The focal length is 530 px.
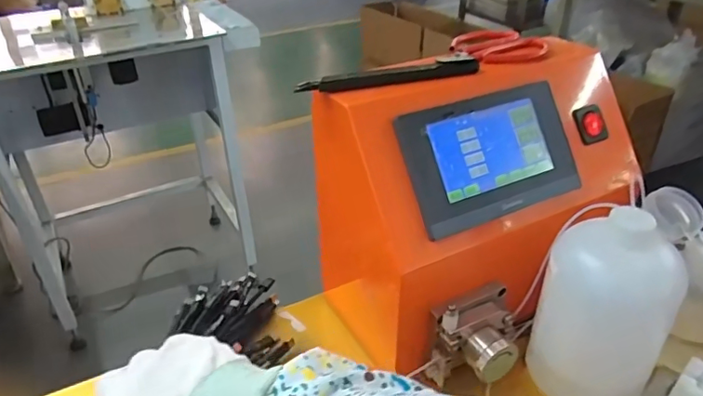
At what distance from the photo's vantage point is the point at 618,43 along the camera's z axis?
203.9 cm

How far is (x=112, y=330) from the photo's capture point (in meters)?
1.552

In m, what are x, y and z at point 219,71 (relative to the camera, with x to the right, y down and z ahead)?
(-0.302, -0.291, 1.209)

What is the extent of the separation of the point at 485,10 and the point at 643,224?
2.305m

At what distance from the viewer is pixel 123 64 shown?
1187 millimetres

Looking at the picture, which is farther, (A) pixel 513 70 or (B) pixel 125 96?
(B) pixel 125 96

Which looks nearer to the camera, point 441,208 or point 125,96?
point 441,208

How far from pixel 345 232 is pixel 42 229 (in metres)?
1.409

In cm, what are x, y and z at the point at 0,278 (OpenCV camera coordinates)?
(-100.3, 23.0, 150.8)

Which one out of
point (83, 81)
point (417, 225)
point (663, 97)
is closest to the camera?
point (417, 225)

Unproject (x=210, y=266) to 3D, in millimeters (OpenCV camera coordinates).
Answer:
(-421, 204, 1579)

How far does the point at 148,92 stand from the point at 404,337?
4.031 ft

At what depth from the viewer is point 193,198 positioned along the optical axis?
1786 millimetres

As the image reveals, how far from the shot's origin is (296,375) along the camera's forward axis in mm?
257

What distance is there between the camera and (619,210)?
32.5 cm

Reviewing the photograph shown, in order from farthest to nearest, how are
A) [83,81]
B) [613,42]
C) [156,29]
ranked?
[613,42]
[156,29]
[83,81]

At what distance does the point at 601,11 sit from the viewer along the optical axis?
202.6cm

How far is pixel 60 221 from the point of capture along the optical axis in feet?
5.334

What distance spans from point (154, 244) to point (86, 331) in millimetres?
455

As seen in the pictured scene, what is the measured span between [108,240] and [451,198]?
161.8 centimetres

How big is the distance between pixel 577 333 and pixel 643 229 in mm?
81

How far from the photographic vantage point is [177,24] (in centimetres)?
133.5

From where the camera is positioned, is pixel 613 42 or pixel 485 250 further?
pixel 613 42
